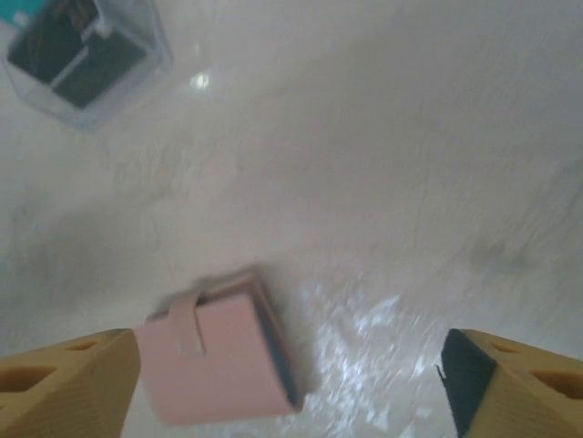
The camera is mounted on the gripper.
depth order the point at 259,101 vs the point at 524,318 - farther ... The point at 259,101
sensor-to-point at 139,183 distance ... 26 cm
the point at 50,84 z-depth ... 25 cm
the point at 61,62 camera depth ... 24 cm
